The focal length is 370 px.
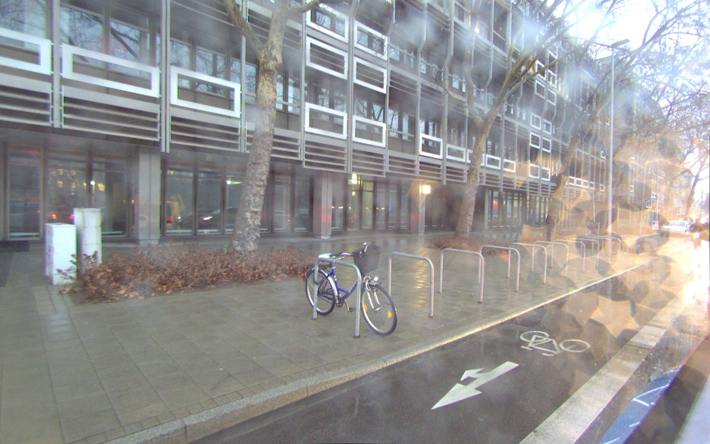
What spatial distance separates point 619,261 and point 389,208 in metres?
13.5

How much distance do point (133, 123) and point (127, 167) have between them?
428cm

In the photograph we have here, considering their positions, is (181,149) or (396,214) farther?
(396,214)

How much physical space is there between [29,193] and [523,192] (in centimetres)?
3285

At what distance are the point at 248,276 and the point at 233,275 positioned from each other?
0.93 ft

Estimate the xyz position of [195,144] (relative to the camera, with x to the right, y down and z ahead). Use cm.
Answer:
(-483, -219, 1144)

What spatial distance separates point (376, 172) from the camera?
17.4 meters

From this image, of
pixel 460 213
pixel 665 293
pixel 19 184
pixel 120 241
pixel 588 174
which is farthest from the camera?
pixel 588 174

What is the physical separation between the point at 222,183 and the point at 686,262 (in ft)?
60.4

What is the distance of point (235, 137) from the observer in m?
13.5

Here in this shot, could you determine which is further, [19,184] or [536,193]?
[536,193]

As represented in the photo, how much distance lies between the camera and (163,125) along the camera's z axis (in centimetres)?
1080

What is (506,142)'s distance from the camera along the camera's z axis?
97.4ft

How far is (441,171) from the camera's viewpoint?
20.8 m

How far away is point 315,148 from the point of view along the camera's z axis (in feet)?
52.9

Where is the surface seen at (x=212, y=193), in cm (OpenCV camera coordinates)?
(-991, -170, 2636)

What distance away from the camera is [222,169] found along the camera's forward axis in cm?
1653

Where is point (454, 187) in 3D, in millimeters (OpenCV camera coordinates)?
(8048, -2293, 28398)

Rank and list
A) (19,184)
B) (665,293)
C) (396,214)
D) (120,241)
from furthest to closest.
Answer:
1. (396,214)
2. (19,184)
3. (120,241)
4. (665,293)

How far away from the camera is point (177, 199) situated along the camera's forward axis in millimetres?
31666

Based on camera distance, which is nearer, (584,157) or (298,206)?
(298,206)

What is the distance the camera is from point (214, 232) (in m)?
16.3

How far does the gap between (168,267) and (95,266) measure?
1.10 m
